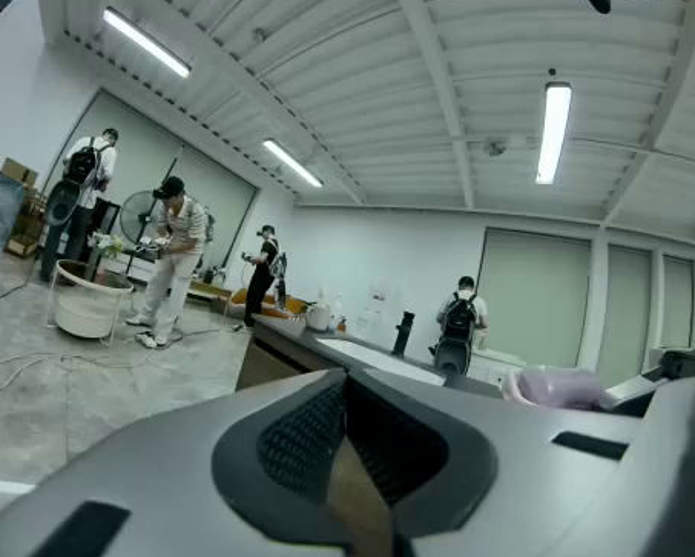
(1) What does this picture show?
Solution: A wide-angle view from a gripper in a bright room where four people, some wearing backpacks, stand working around the space near a counter and a white tub.
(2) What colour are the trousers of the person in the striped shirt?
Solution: White
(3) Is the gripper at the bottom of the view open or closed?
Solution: It looks closed
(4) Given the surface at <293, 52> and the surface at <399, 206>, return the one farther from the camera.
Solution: the surface at <399, 206>
